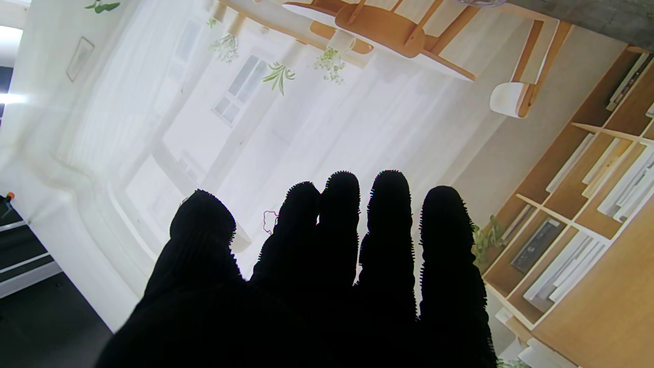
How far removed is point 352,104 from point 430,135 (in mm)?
138

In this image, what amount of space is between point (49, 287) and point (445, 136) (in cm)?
293.1

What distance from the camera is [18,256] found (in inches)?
83.05

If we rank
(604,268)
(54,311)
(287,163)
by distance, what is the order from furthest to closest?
(54,311) → (287,163) → (604,268)

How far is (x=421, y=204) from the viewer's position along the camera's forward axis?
400mm

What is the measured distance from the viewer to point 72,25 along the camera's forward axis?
81.9 centimetres

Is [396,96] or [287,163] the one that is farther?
[287,163]

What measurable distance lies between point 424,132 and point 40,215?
1153 mm

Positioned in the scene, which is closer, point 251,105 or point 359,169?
point 359,169

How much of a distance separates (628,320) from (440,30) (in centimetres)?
44.0

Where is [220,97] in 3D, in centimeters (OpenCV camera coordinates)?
(-21.6, -19.8, 61.0)

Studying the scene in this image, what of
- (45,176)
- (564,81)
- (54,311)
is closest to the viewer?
(564,81)

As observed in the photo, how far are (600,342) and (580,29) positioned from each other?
38.8 cm

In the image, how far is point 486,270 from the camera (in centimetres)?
35.9

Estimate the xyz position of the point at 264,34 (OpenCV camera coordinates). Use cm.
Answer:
(-11.6, -32.5, 59.0)

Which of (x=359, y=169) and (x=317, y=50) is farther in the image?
(x=317, y=50)

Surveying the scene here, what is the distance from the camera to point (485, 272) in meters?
0.360

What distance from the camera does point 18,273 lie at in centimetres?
202.0

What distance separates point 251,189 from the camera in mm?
531

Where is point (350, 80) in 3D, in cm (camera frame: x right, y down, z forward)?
(5.2, -18.3, 47.5)

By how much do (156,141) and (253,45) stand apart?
33.1 centimetres

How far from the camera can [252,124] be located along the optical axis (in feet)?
1.814

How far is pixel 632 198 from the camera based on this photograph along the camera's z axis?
1.027ft
